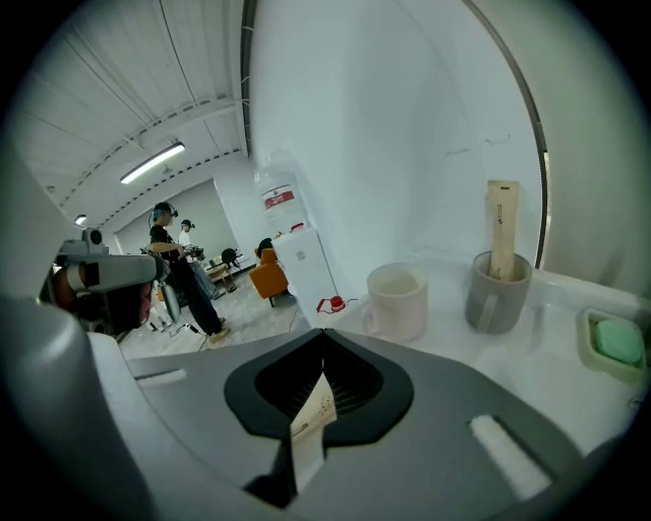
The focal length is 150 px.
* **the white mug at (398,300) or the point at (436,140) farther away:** the point at (436,140)
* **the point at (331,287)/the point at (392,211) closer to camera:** the point at (392,211)
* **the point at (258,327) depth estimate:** 152 centimetres
